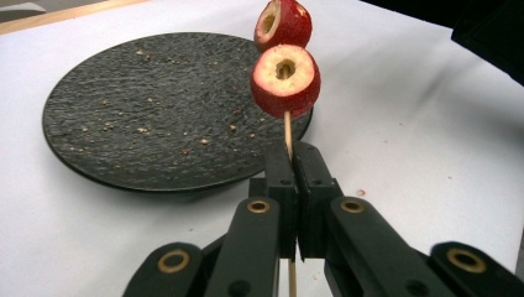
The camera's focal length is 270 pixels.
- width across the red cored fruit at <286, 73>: 25mm
